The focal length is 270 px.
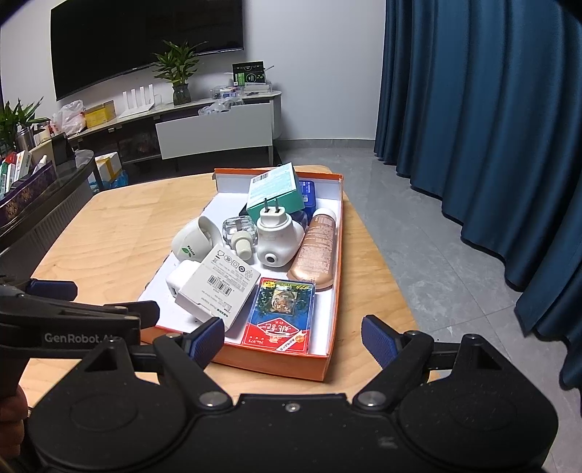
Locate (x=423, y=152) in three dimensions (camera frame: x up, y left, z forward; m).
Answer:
(0.541, -0.680, 1.220)

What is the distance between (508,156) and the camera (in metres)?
0.700

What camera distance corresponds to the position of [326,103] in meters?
1.602

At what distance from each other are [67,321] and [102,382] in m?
0.069

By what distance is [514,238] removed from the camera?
780 millimetres

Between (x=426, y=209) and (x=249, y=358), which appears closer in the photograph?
(x=249, y=358)

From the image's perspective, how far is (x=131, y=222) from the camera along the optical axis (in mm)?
430

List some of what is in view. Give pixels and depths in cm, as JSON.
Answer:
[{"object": "orange tray", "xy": [325, 358], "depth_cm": 20.5}, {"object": "playing-card pack", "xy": [280, 314], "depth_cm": 27.4}, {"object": "copper-coloured bottle", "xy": [316, 249], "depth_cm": 34.7}, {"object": "teal box", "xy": [275, 191], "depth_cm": 36.4}, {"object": "white carton", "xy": [218, 286], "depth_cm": 27.8}]

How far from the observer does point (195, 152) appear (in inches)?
50.40

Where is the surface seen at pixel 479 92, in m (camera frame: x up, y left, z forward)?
(0.661, -0.752, 0.745)

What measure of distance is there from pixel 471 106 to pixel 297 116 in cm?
114.6

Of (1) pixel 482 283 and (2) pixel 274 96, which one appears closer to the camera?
(1) pixel 482 283

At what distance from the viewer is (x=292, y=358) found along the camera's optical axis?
0.211 meters

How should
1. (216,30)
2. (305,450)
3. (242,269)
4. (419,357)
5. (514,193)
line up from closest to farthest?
(305,450), (419,357), (242,269), (514,193), (216,30)

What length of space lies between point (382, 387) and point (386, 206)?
127.2cm

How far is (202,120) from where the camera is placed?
1178 mm

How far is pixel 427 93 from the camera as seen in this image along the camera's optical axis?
3.505ft

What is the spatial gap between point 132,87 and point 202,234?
5.692 ft
